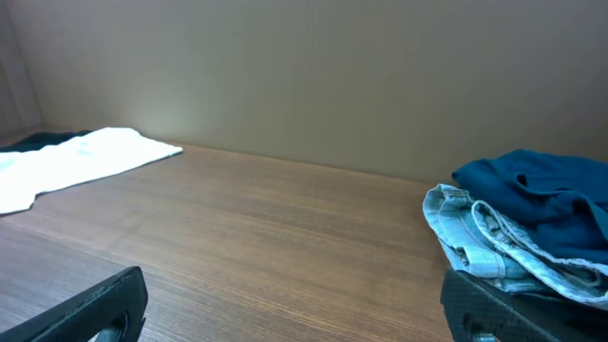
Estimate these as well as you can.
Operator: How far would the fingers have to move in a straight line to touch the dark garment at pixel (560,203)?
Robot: 34.0 centimeters.
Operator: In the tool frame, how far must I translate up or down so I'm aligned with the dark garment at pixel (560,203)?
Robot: 8.9 centimeters down.
